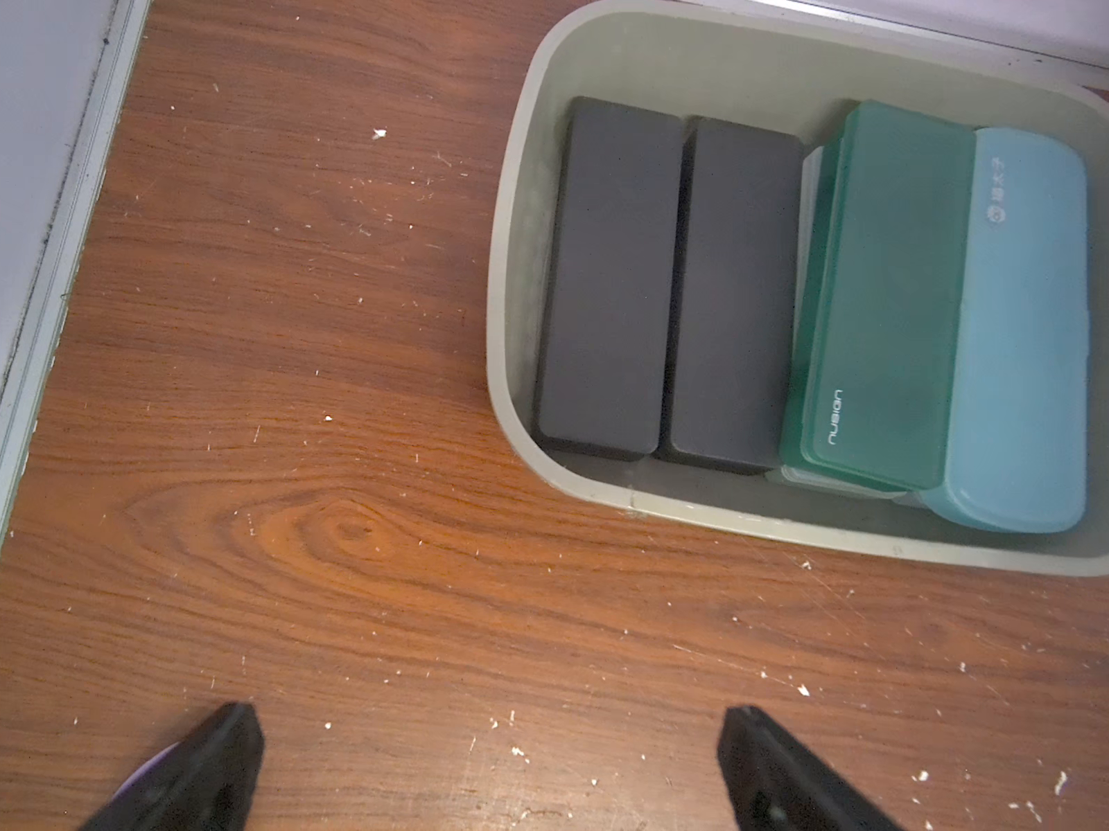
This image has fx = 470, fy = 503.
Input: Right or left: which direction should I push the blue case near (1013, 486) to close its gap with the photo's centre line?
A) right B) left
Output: B) left
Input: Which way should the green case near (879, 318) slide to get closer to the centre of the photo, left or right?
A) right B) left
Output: B) left
